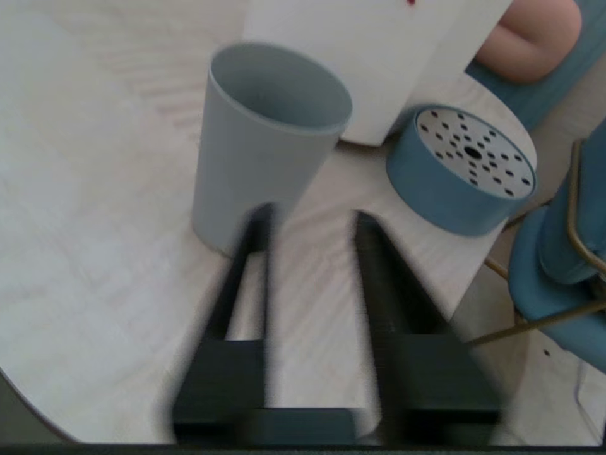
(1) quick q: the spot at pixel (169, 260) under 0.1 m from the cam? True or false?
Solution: false
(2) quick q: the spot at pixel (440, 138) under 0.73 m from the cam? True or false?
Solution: true
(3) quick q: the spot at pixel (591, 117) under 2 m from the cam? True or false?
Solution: true
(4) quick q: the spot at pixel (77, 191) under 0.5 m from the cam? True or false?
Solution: true
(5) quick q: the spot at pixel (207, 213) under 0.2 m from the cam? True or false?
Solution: false
